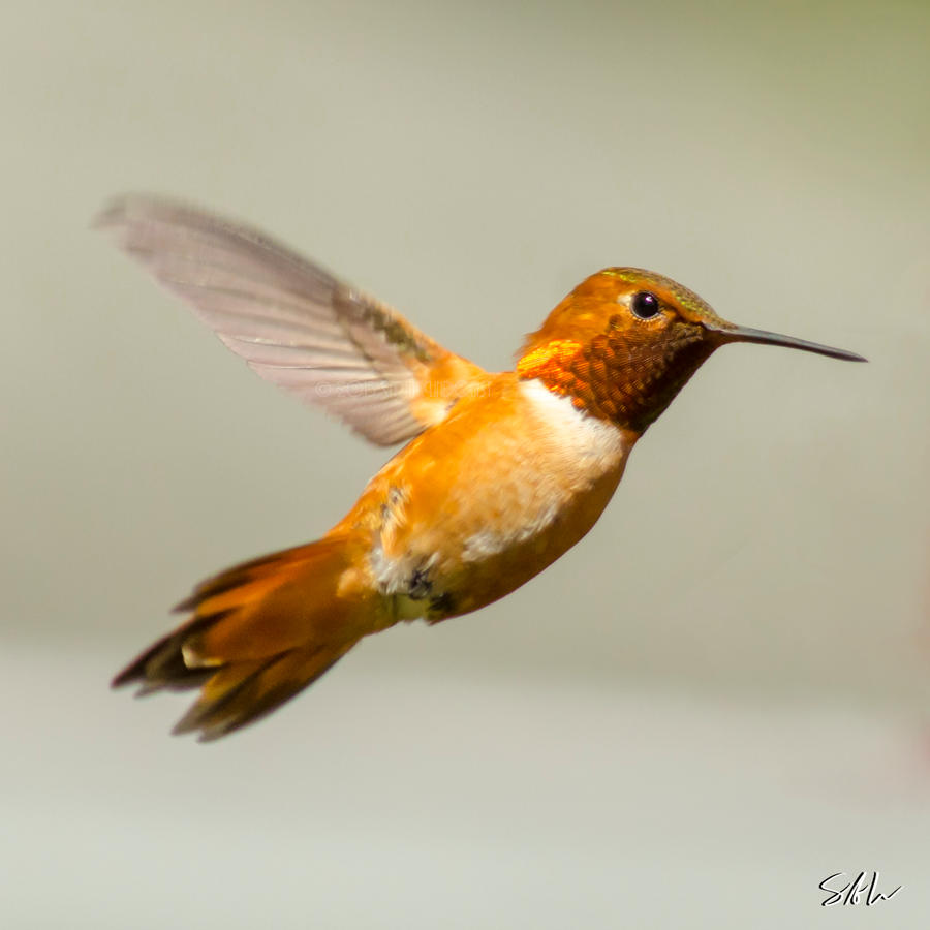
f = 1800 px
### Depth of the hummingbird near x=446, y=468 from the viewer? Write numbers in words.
Eighteen centimetres.

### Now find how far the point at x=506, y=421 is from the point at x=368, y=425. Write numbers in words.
Two centimetres.

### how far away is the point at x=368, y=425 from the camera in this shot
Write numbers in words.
Nineteen centimetres.

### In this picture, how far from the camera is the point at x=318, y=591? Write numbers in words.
Eighteen centimetres.

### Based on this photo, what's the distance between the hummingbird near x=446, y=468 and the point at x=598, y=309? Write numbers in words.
Two centimetres.

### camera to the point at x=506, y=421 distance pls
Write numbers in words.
Eighteen centimetres.

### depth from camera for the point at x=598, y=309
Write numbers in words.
Eighteen centimetres.

